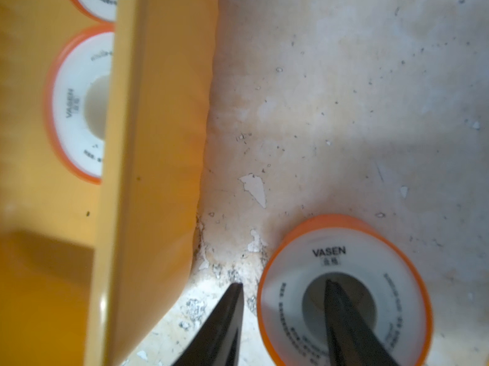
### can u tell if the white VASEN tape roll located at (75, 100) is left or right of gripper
left

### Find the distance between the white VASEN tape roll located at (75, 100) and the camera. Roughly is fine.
around 0.10 meters

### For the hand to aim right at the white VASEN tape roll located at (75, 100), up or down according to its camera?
up

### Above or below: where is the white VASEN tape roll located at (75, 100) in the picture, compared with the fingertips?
above

